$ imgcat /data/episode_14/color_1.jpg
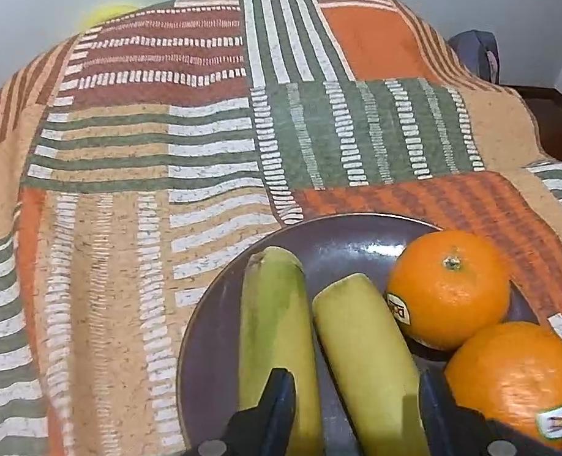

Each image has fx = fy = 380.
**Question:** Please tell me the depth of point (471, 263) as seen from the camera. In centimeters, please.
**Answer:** About 16.0 cm.

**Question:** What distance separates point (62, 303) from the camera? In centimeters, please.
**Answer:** About 19.0 cm.

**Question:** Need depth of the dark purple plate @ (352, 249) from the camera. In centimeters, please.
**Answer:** About 21.5 cm.

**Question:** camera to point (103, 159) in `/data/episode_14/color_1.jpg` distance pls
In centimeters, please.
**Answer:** About 27.9 cm.

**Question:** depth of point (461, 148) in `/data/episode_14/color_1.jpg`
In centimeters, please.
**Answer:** About 34.3 cm.

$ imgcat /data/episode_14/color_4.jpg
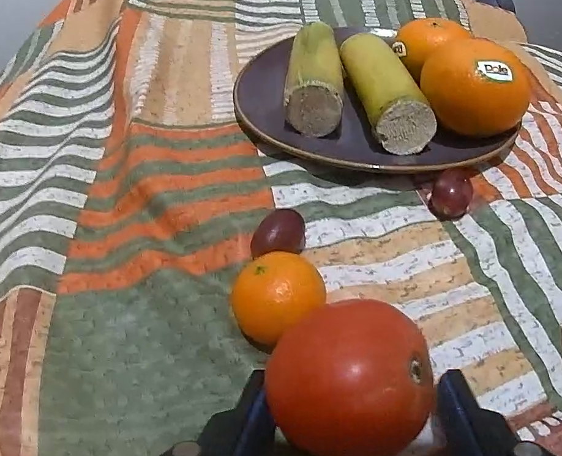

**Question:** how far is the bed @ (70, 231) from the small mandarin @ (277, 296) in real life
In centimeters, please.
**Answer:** About 13.2 cm.

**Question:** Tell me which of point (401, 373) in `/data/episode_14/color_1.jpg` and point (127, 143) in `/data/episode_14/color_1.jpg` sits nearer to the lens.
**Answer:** Point (401, 373) in `/data/episode_14/color_1.jpg`.

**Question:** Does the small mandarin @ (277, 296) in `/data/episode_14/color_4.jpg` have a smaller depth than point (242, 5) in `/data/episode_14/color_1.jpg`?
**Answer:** Yes.

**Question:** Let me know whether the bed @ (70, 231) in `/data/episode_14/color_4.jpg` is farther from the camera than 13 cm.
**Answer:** Yes.

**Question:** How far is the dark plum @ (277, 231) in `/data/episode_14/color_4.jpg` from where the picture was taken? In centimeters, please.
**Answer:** About 15.2 cm.

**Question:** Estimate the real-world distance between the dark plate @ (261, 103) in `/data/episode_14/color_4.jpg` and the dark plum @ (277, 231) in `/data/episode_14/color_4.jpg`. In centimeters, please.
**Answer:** About 11.2 cm.

